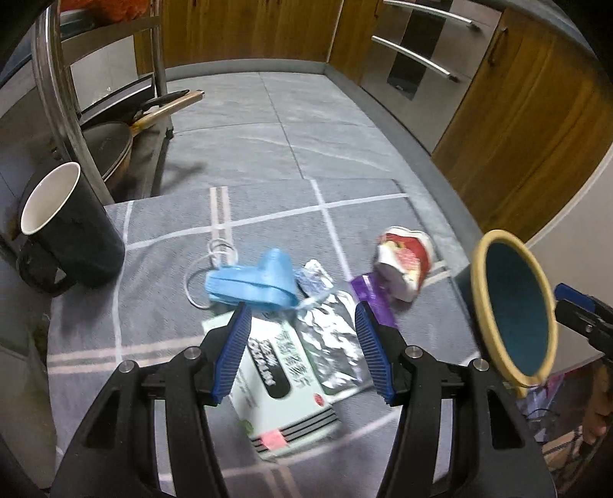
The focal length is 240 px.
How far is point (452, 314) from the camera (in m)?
0.232
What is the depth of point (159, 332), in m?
0.178
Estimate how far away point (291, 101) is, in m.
0.923
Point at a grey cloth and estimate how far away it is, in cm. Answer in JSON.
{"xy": [141, 317], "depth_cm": 18.0}
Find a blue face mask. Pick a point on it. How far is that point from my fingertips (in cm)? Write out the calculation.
Where the fingertips would meet: pixel (303, 312), depth ~ 13.1 cm
Blue face mask: pixel (267, 286), depth ~ 17.7 cm
Ahead = object depth - fingertip depth = 17.7 - 13.1 = 4.6 cm
Right of the fingertips ~ -2.7 cm
Down from the fingertips ~ -0.8 cm
Straight-line distance = sqrt(ahead**2 + right**2 + down**2) = sqrt(4.6**2 + (-2.7)**2 + (-0.8)**2) = 5.4 cm
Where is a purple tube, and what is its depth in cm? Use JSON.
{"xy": [369, 289], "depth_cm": 20.7}
